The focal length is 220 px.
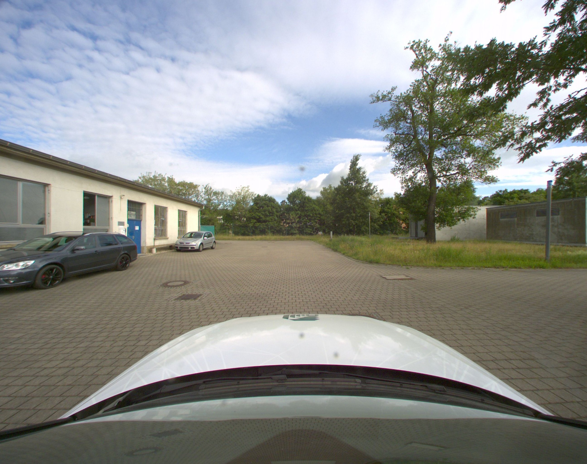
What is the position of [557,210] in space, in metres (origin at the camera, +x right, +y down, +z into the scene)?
(22.63, -1.73, 19.09)

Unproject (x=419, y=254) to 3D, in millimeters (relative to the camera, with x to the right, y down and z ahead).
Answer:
(5303, 1014, 9546)

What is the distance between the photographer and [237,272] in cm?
828

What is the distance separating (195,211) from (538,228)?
3245 cm

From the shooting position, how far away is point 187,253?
566 inches

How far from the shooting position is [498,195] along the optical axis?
5453 cm

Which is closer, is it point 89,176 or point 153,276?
point 153,276

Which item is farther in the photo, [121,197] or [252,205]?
[252,205]

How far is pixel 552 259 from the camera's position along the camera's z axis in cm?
892

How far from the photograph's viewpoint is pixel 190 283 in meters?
6.61

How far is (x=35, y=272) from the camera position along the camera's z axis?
559 centimetres

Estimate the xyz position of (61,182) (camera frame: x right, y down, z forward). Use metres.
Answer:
(-9.58, -1.91, 8.90)

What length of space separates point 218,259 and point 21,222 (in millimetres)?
6906

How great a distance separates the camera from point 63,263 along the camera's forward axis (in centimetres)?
631

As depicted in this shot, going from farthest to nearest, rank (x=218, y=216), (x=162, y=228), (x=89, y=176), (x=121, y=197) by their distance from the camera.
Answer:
(x=218, y=216)
(x=162, y=228)
(x=121, y=197)
(x=89, y=176)

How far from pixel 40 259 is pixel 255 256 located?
7.86m

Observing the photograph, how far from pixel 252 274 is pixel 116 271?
208 inches

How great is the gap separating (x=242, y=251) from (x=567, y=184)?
53.0 meters

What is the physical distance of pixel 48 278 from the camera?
5.86 metres

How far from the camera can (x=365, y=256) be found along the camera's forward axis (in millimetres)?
10554

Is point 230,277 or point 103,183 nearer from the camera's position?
point 230,277

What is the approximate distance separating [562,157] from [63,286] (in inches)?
474

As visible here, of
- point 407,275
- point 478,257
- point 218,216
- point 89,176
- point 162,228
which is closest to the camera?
point 407,275
